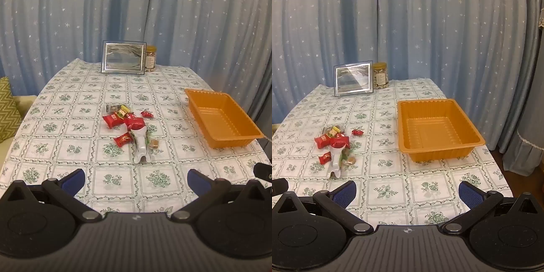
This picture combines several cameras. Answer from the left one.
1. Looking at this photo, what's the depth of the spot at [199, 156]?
around 38.9 cm
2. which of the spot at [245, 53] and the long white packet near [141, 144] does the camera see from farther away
the spot at [245, 53]
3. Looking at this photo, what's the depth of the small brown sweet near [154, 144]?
around 40.1 cm
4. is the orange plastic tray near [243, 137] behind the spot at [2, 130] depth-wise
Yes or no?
no
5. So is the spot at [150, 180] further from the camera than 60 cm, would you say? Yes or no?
no
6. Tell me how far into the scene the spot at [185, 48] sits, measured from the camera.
around 87.3 cm
